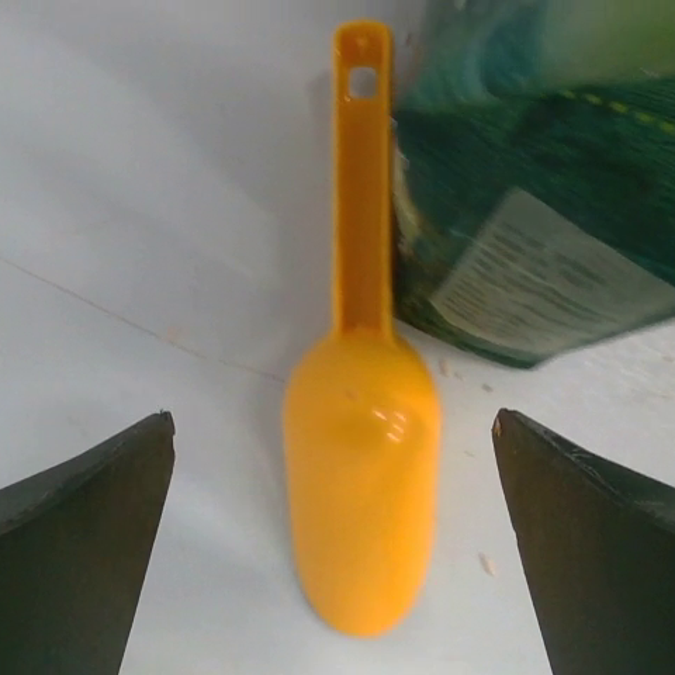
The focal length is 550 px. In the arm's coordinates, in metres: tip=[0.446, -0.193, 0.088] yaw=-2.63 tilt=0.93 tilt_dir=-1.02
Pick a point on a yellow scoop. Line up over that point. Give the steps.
Yellow scoop: pixel (362, 404)
Spot straight below the gripper: (345, 393)
Offset right in the image ≈ 0.006 m
Offset up in the image ≈ -0.003 m
Image right, in the arm's axes = (cos(yaw), sin(yaw)) = (cos(-2.63), sin(-2.63)) = (-0.872, -0.490)
Image up, in the arm's axes = (-sin(yaw), cos(yaw)) = (0.490, -0.872)
Move = offset right * image right + offset up * image up = 0.006 * (-0.872, -0.490) + (-0.003) * (0.490, -0.872) = (-0.007, 0.000) m
New position = tip + move = (0.446, -0.193) + (-0.007, 0.000) = (0.439, -0.193) m
Length of the move = sqrt((-0.007)^2 + 0.000^2) = 0.007 m
Lined up before the move (within 0.02 m)? 0.007 < 0.02, so yes
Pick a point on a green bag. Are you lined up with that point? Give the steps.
Green bag: pixel (591, 162)
Spot straight below the gripper: (345, 393)
Offset right in the image ≈ 0.052 m
Offset up in the image ≈ 0.050 m
Image right, in the arm's axes = (cos(yaw), sin(yaw)) = (cos(-2.63), sin(-2.63)) = (-0.872, -0.490)
Image up, in the arm's axes = (-sin(yaw), cos(yaw)) = (0.490, -0.872)
Move = offset right * image right + offset up * image up = 0.052 * (-0.872, -0.490) + 0.050 * (0.490, -0.872) = (-0.021, -0.069) m
New position = tip + move = (0.446, -0.193) + (-0.021, -0.069) = (0.425, -0.262) m
Length of the move = sqrt((-0.021)^2 + (-0.069)^2) = 0.072 m
Lined up (within 0.02 m)? 0.072 >= 0.02, so no
